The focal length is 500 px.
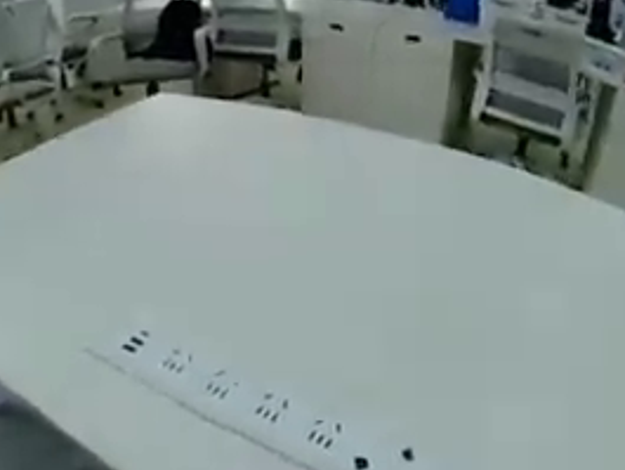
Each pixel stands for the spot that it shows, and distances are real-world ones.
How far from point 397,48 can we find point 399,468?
2.346 meters

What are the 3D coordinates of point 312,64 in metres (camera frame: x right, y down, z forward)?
(0.029, -0.917, 2.598)

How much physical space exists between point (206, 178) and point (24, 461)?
44.2 cm

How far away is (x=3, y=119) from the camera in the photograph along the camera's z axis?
273.2cm

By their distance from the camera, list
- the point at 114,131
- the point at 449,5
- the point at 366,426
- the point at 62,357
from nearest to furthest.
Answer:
the point at 366,426 → the point at 62,357 → the point at 114,131 → the point at 449,5

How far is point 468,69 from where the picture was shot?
96.28 inches

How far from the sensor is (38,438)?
28.6 cm

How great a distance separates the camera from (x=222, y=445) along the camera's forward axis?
0.304m

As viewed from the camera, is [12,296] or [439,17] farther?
[439,17]

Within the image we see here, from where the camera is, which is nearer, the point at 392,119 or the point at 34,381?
the point at 34,381

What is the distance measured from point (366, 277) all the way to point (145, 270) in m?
0.213

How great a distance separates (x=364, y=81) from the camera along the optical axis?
251.1cm

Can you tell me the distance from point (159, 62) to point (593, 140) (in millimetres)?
2218

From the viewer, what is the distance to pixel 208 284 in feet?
1.479

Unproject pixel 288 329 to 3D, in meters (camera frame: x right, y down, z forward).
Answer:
(-0.019, 0.077, 0.407)

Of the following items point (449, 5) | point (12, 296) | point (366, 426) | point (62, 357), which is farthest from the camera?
point (449, 5)

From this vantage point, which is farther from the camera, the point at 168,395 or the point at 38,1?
the point at 38,1

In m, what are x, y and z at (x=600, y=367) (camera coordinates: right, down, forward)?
(0.271, 0.104, 0.397)

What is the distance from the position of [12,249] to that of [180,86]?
2773 millimetres

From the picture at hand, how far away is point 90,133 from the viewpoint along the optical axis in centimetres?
80.1

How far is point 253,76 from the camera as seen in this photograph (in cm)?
318.1

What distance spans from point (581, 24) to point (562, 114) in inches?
36.39

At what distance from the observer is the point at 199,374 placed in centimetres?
35.6
